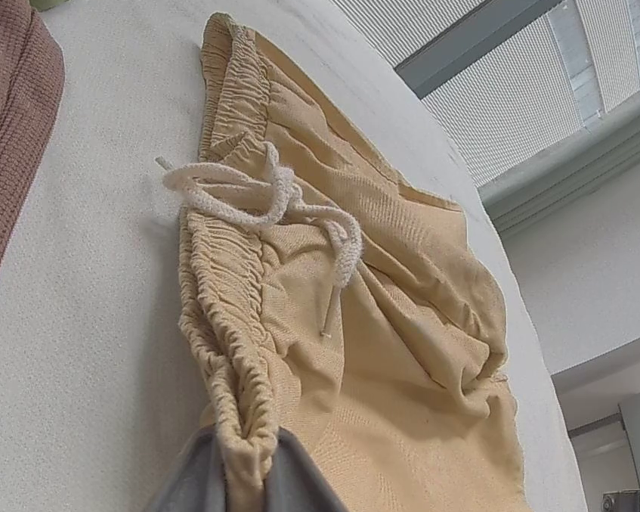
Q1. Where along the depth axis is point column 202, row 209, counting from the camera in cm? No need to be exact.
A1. The z-distance from the camera to point column 202, row 209 is 14cm.

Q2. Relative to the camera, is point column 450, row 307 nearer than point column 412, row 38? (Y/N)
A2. Y

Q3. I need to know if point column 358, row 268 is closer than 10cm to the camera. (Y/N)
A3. N

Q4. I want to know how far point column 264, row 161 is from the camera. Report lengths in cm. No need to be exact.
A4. Seen from the camera, point column 264, row 161 lies at a depth of 17cm.

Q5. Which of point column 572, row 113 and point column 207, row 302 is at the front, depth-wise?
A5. Comparing how far point column 572, row 113 and point column 207, row 302 are from the camera, the nearer is point column 207, row 302.

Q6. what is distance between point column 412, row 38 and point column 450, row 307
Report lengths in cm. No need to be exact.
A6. Taking depth into account, point column 412, row 38 and point column 450, row 307 are 139cm apart.

